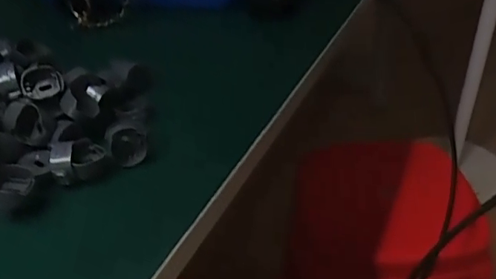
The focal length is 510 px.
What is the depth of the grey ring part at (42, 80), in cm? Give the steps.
Endpoints: (20, 82), (64, 82)
Physical size: about 3.2 cm
Size in pixels = 64 - 20 = 44 px
Distance = focal length * physical size / size in pixels = 510 * 3.2 / 44 = 37.1 cm
